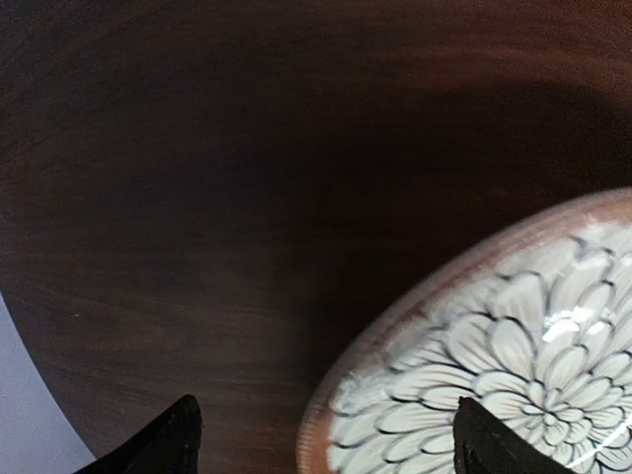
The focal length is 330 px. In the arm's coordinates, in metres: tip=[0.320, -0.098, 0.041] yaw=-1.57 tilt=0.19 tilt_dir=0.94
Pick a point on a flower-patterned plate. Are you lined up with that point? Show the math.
Flower-patterned plate: at (518, 328)
Spot straight below the gripper: (342, 356)
Error right in the image ~ 0.065 m
Error up in the image ~ 0.020 m
Image right, in the arm's axes = (cos(yaw), sin(yaw)) = (cos(-1.57), sin(-1.57)) = (0.001, -1.000)
Image up, in the arm's axes = (-sin(yaw), cos(yaw)) = (1.000, 0.001)
Move = error right * image right + error up * image up = 0.065 * (0.001, -1.000) + 0.020 * (1.000, 0.001) = (0.020, -0.065) m
Goal = tip + move = (0.320, -0.098) + (0.020, -0.065) = (0.340, -0.163) m
Distance to move = sqrt(0.020**2 + (-0.065)**2) = 0.068 m
Lined up (within 0.02 m)? 0.068 >= 0.02, so no
